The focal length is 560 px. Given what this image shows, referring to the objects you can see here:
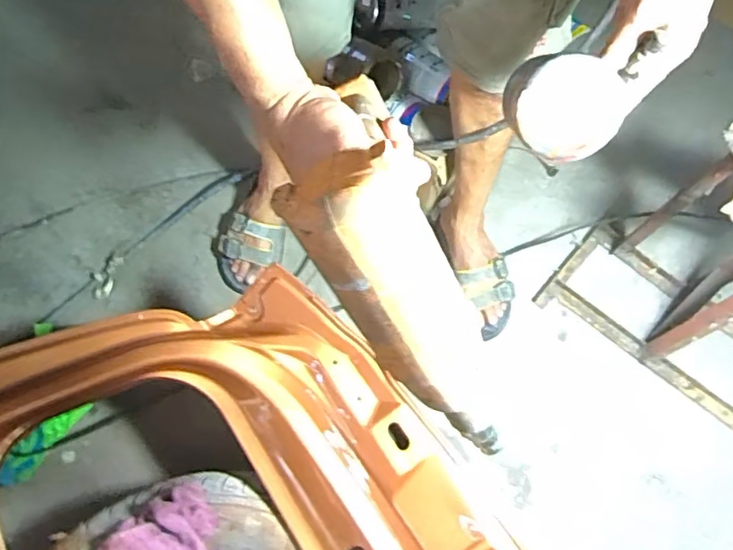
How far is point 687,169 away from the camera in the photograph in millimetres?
1208

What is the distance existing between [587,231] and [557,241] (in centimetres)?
6.3

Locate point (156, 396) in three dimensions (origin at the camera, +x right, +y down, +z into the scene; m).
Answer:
(-0.364, 0.210, 0.991)

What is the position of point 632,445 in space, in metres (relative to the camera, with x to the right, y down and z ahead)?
(0.463, 0.295, 0.983)

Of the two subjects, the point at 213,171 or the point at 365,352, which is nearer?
the point at 365,352

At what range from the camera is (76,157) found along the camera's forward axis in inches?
45.65

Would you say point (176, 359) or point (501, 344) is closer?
point (176, 359)

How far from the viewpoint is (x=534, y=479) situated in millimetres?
956

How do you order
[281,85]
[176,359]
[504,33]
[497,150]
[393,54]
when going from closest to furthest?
[281,85], [504,33], [176,359], [497,150], [393,54]

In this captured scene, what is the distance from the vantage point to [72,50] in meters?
1.25

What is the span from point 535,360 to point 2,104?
1.20 metres

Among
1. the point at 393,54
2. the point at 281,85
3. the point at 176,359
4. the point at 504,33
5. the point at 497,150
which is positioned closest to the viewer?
the point at 281,85

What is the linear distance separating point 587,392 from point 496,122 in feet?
1.72

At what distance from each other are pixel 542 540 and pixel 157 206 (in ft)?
2.99

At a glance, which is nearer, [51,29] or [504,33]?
[504,33]

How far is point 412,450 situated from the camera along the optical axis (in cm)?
70.5

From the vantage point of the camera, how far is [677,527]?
94.2 cm

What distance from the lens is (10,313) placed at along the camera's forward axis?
1023mm

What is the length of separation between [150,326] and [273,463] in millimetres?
242

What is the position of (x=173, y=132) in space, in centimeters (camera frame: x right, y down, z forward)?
(-40.9, -30.3, 119.0)

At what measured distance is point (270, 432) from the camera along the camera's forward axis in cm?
74.7

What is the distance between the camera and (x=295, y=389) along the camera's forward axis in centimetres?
73.4

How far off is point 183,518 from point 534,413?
0.60 m
